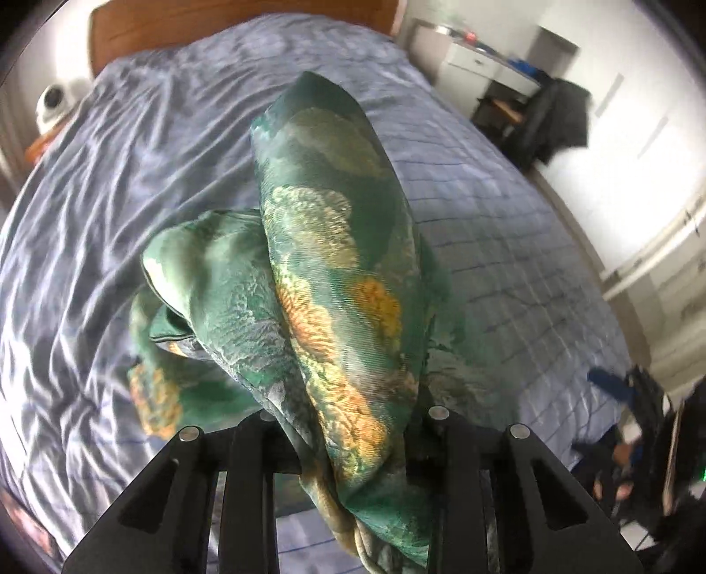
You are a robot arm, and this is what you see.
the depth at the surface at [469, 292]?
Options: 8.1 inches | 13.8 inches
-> 13.8 inches
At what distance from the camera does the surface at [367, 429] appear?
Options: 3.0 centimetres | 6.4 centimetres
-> 6.4 centimetres
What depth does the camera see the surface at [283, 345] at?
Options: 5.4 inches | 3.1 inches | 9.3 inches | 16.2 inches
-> 3.1 inches
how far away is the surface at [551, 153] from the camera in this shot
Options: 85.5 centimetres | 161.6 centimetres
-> 161.6 centimetres
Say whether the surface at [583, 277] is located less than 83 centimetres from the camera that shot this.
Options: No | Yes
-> Yes
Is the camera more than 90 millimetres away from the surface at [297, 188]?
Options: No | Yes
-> No
